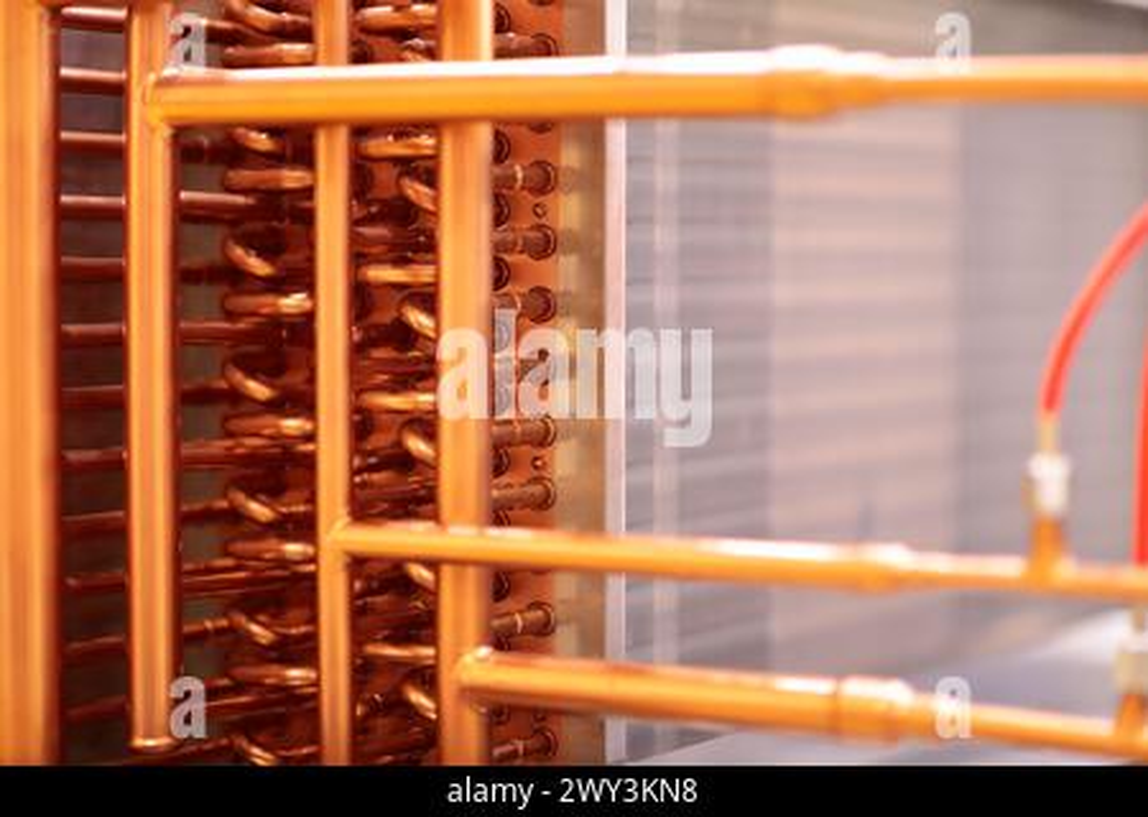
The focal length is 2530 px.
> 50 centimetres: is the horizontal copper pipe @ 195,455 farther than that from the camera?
yes
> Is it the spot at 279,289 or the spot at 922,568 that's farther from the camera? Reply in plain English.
That's the spot at 279,289.
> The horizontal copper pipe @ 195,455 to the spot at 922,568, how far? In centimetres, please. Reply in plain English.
It comes to 44.2 centimetres.
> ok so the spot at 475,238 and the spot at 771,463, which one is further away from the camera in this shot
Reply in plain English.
The spot at 771,463 is further away.
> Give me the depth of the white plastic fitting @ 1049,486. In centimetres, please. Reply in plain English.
I'd say 91.3 centimetres.
